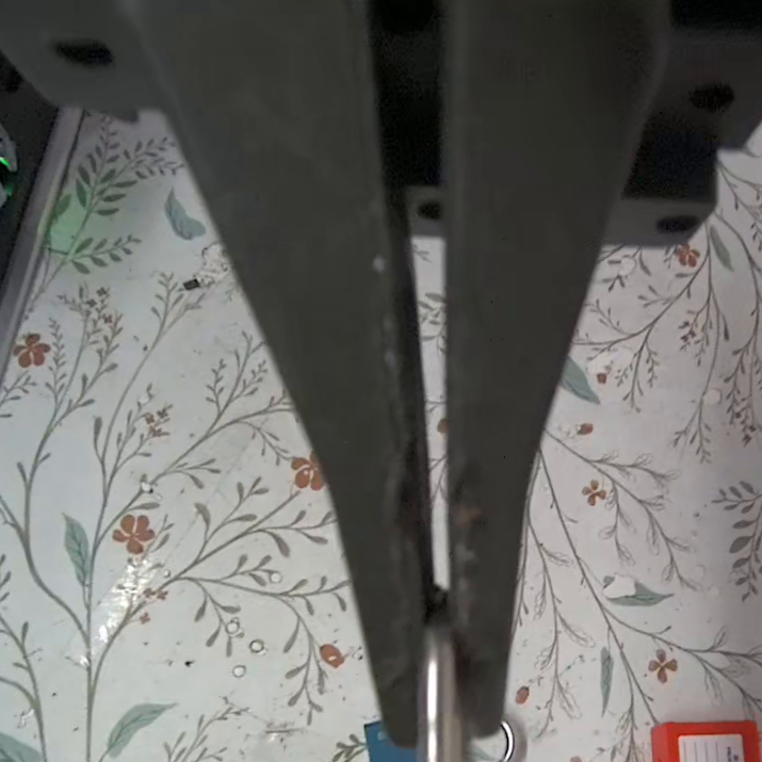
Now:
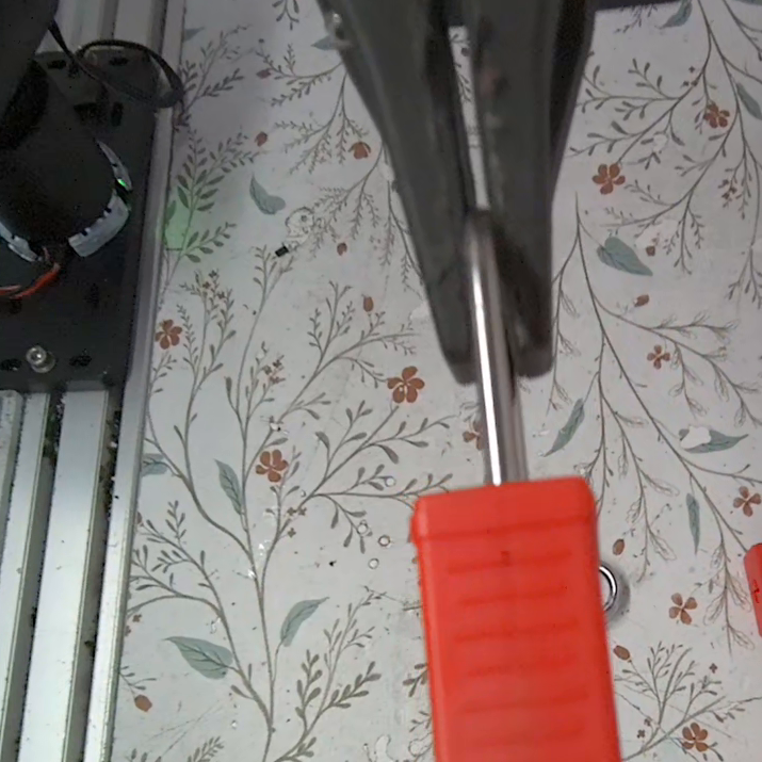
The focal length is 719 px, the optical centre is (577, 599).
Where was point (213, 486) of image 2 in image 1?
[55, 545]
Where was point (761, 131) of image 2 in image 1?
[727, 280]
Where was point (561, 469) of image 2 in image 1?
hidden
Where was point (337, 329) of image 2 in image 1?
[242, 389]
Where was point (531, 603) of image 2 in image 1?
moved
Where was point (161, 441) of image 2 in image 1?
out of view
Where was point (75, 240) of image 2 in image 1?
out of view
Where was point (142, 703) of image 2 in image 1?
out of view
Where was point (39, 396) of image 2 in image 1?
out of view
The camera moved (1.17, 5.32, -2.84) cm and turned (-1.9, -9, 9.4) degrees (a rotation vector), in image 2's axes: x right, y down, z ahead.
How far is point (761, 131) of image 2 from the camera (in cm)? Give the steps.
In image 1: (727, 280)
Lens distortion: small, but non-square pixels can throw off triangulation
Depth by eye: about 41.6 cm
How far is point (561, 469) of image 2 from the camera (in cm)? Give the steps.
In image 1: hidden, so can't triangulate
Depth by eye: about 36.3 cm
